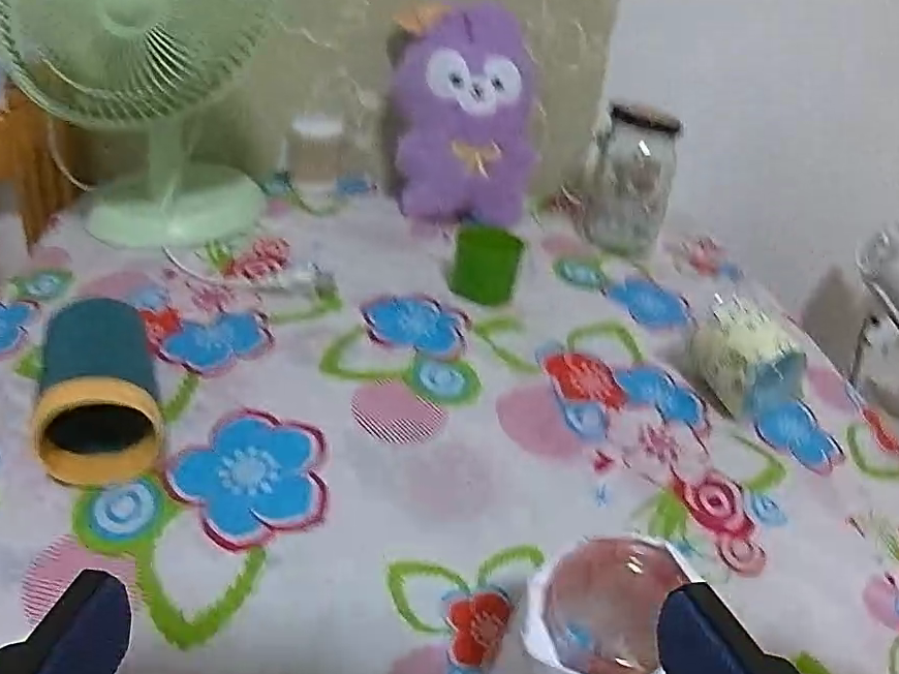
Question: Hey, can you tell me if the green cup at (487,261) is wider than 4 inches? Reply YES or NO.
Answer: NO

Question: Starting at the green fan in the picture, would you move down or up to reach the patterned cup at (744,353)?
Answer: Down

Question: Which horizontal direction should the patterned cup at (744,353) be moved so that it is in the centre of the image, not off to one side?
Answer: Left

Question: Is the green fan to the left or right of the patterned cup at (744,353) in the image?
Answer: Left

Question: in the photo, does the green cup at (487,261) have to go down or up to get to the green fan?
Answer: Up

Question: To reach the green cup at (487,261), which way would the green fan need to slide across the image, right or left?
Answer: Right

